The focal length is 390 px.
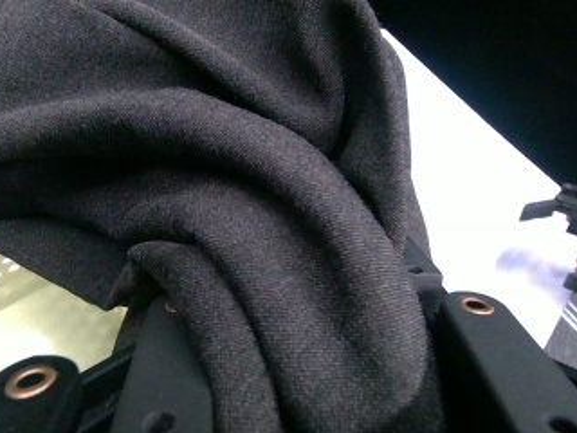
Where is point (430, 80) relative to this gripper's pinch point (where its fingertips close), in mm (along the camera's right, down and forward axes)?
(243, -246, 581)

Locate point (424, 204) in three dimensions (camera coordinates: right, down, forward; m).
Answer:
(0.183, -0.016, 0.539)

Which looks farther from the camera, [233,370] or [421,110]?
[421,110]

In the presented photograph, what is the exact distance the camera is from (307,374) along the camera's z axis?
2.41 inches

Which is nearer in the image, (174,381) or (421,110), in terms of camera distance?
(174,381)

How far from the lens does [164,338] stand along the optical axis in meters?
0.069

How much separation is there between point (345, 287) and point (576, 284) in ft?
1.417

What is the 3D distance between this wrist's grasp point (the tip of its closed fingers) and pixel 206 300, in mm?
50

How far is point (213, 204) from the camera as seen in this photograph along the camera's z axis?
7.5cm

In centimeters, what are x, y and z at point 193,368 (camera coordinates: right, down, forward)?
(-1.5, 2.5, 6.2)

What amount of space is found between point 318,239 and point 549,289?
581 mm

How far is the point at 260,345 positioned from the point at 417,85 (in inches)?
27.25

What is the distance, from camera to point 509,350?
64 millimetres

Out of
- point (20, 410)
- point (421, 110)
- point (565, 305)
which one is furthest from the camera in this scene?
point (421, 110)

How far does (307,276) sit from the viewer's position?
0.069m

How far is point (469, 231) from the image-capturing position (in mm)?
540

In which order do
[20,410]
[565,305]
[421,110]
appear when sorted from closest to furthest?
[20,410]
[565,305]
[421,110]

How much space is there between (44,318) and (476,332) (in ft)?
1.204

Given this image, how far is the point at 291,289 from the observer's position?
2.66 inches

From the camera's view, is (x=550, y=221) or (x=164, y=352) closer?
(x=164, y=352)

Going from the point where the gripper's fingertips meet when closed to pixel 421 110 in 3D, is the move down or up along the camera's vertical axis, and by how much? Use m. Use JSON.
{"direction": "up", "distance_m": 0.178}

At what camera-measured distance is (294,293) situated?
0.067 m

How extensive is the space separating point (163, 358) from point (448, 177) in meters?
0.580

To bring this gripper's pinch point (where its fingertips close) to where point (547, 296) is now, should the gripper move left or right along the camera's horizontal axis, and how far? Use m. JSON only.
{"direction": "right", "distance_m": 0.334}

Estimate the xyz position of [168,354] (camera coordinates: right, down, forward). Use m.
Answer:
(-0.020, 0.023, 0.065)

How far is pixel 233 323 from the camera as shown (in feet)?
0.214

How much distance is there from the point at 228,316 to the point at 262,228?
0.017m
